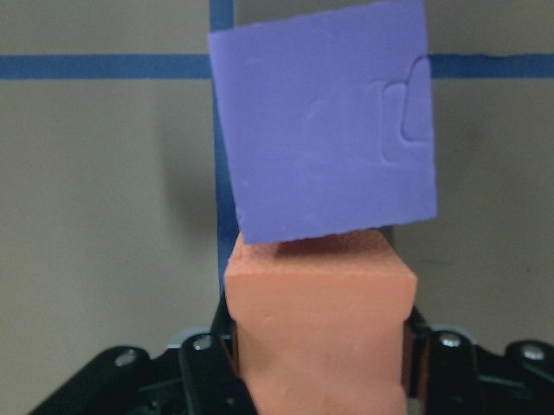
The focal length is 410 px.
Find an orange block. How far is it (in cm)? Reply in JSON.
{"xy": [320, 306], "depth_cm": 12.0}
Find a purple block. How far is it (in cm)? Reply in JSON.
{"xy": [324, 92], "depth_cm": 10.9}
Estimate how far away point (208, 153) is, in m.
0.18
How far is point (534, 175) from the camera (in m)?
0.18
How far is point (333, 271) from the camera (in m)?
0.12
